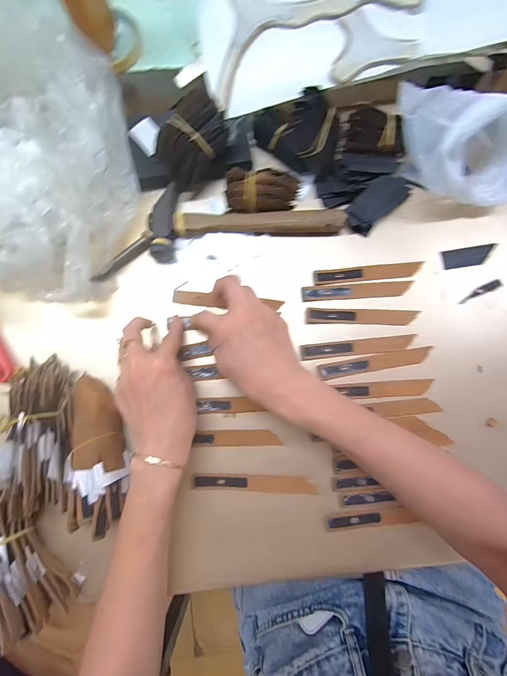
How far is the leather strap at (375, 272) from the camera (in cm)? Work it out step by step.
Edges: (313, 278), (420, 269)
Real size ≈ 12.2 cm
Size in pixels = sqrt((420 - 313)^2 + (278 - 269)^2) = 107 px
Focal length ≈ 320 px
Depth = focal length * real size / size in pixels = 320 * 12.2 / 107 = 36.5 cm
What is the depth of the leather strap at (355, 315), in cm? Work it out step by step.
Edges: (305, 315), (415, 318)
Real size ≈ 12.4 cm
Size in pixels = sqrt((415 - 305)^2 + (318 - 315)^2) = 110 px
Depth = focal length * real size / size in pixels = 320 * 12.4 / 110 = 36.1 cm
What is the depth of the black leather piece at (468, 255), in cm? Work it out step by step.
Edges: (440, 255), (495, 247)
Real size ≈ 6.6 cm
Size in pixels = sqrt((495 - 440)^2 + (255 - 247)^2) = 56 px
Depth = focal length * real size / size in pixels = 320 * 6.6 / 56 = 37.7 cm
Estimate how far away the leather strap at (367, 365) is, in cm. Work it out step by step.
Edges: (317, 373), (429, 353)
Real size ≈ 12.4 cm
Size in pixels = sqrt((429 - 317)^2 + (373 - 353)^2) = 114 px
Depth = focal length * real size / size in pixels = 320 * 12.4 / 114 = 34.8 cm
